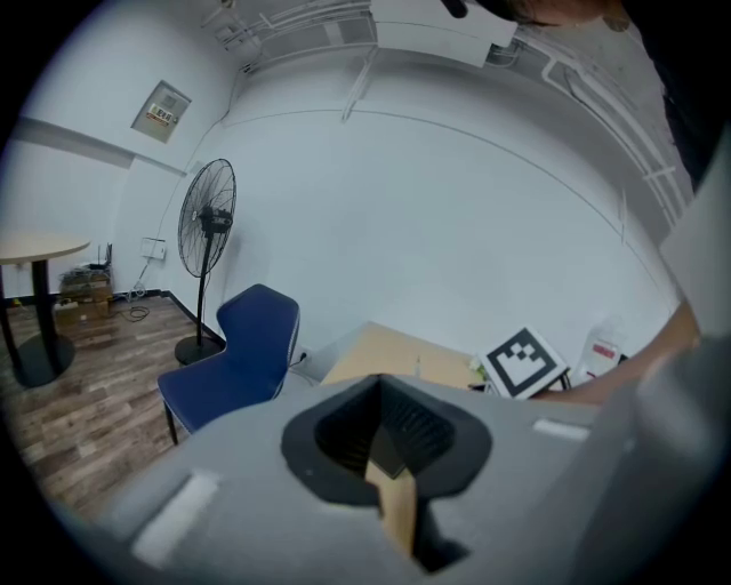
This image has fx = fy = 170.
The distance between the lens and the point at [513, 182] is 841 millimeters.
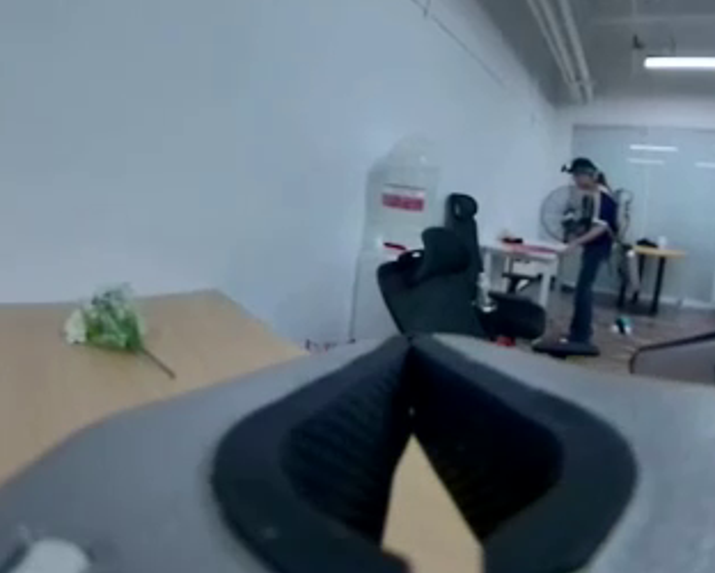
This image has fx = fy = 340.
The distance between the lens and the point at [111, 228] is 835 millimeters.
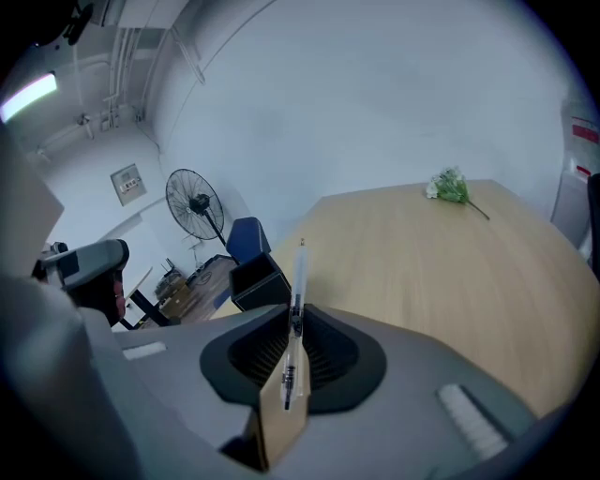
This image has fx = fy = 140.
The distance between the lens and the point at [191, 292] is 1860 millimeters.
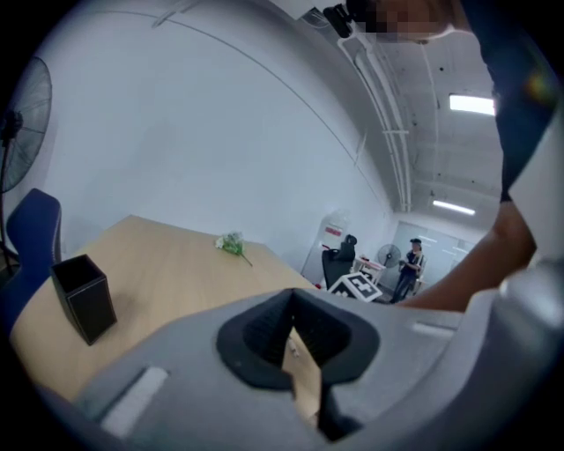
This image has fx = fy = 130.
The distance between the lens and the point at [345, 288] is 208 millimeters.
